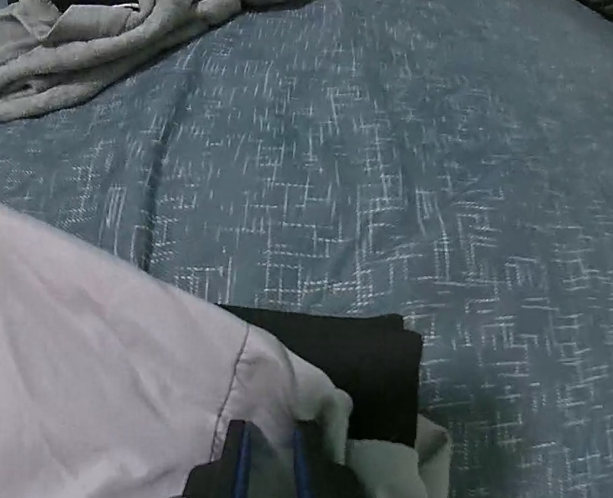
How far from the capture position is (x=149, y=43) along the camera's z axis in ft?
0.692

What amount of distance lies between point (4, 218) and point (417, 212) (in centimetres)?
16.3

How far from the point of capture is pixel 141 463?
9.6 centimetres

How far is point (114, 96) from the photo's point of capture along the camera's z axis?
20.1cm

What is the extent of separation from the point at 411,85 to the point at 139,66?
167mm

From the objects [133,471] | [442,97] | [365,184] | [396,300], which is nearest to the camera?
[133,471]

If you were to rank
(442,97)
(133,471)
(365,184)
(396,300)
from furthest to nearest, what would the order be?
(442,97) → (365,184) → (396,300) → (133,471)

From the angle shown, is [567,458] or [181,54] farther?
[181,54]

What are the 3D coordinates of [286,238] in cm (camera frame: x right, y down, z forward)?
(-0.8, -0.4, 15.0)

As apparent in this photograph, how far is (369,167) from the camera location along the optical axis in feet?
0.570

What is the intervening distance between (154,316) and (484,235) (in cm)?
13.5

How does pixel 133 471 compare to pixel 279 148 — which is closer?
pixel 133 471

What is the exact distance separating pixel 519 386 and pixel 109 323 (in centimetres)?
14.5

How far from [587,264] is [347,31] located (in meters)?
0.214

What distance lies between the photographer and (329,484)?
0.078 metres

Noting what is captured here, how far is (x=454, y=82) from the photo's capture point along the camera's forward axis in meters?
0.225

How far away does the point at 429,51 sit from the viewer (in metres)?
0.246

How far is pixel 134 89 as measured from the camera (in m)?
0.203

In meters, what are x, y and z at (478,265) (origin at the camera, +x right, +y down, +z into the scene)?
(0.070, 0.004, 0.150)

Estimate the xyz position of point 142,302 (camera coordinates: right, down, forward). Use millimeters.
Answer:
(-48, 14, 107)

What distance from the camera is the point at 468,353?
13.0cm

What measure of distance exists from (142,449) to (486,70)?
0.985 ft

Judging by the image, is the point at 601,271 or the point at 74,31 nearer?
the point at 601,271
